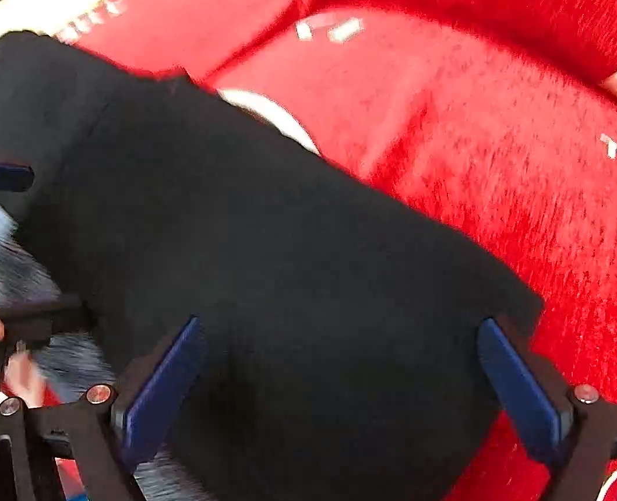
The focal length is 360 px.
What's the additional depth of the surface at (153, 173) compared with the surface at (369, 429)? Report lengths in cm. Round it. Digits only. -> 5
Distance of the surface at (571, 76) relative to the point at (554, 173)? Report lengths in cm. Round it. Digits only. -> 17
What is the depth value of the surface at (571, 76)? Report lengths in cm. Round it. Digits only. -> 26
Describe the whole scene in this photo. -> A large piece of black fabric lies across a bright red, fuzzy-looking cloth with some white pattern on it. Two gripper fingers with blue pads reach in from the bottom of the view. Some greyish-blue material shows at the left edge.
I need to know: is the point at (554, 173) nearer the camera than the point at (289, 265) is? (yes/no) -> No.
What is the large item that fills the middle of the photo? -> It is a piece of plain black fabric, possibly a garment.
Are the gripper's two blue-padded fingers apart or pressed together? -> The two blue-padded fingers are apart.
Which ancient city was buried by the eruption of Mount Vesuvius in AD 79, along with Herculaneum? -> Pompeii
